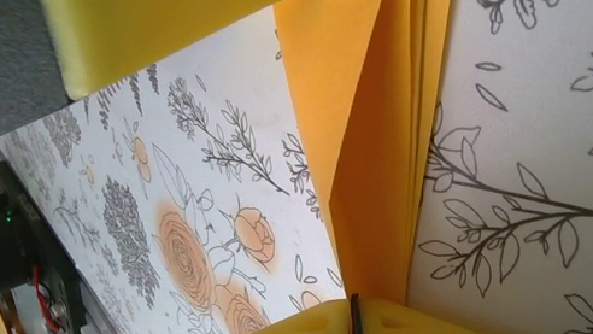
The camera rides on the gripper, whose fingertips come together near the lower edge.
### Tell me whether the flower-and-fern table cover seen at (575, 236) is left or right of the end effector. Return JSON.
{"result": "right"}

